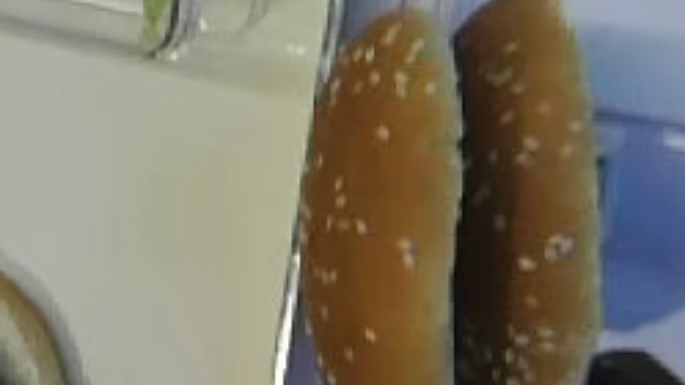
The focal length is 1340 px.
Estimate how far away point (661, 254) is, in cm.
30.3
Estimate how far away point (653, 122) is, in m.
0.303
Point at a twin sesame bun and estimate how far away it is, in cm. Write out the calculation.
Position in the image: (425, 334)
Edges: (302, 243), (599, 227)
Apparent size = √((599 - 302)² + (243 - 227)²) = 297 px
Actual size ≈ 5.1 cm
Depth = focal length · actual size / apparent size = 1340 · 5.1 / 297 = 23.0 cm
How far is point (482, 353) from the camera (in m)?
0.236
